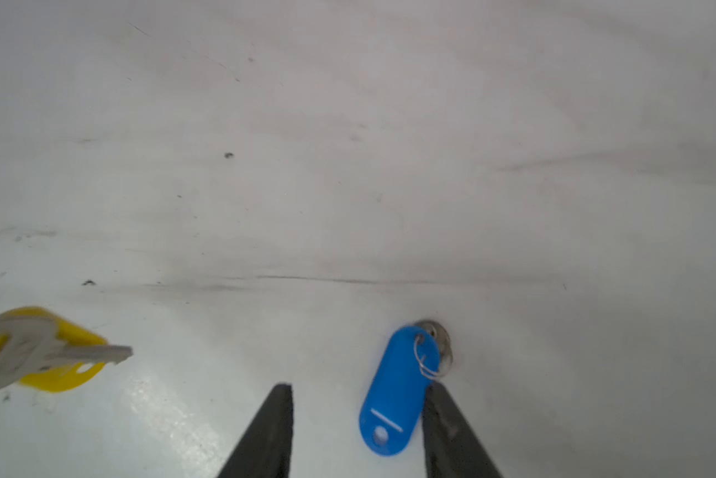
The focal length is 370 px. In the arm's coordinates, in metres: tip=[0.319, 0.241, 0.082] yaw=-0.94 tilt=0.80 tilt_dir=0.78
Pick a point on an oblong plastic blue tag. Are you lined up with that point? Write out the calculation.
Oblong plastic blue tag: pixel (391, 409)
Going straight down, the gripper lands at: (374, 370)
Offset right in the picture ~ 0.007 m
Offset up in the picture ~ -0.014 m
Picture right, in the arm's axes = (cos(yaw), sin(yaw)) = (cos(-0.94), sin(-0.94)) = (0.590, -0.808)
Picture up, in the arm's axes = (-sin(yaw), cos(yaw)) = (0.808, 0.590)
Move = offset right * picture right + offset up * picture up = 0.007 * (0.590, -0.808) + (-0.014) * (0.808, 0.590) = (-0.007, -0.014) m
New position = tip + move = (0.319, 0.241) + (-0.007, -0.014) = (0.312, 0.227) m
Length of the move = sqrt((-0.007)**2 + (-0.014)**2) = 0.016 m
Lined up (within 0.02 m)? 0.016 < 0.02, so yes
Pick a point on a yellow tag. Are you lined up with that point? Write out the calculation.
Yellow tag: pixel (67, 382)
Going straight down, the gripper lands at: (374, 370)
Offset right in the picture ~ -0.141 m
Offset up in the picture ~ -0.006 m
Picture right, in the arm's axes = (cos(yaw), sin(yaw)) = (cos(-0.94), sin(-0.94)) = (0.590, -0.808)
Picture up, in the arm's axes = (-sin(yaw), cos(yaw)) = (0.808, 0.590)
Move = offset right * picture right + offset up * picture up = -0.141 * (0.590, -0.808) + (-0.006) * (0.808, 0.590) = (-0.088, 0.110) m
New position = tip + move = (0.319, 0.241) + (-0.088, 0.110) = (0.231, 0.351) m
Length of the move = sqrt((-0.088)**2 + 0.110**2) = 0.141 m
Lined up (within 0.02 m)? 0.141 >= 0.02, so no
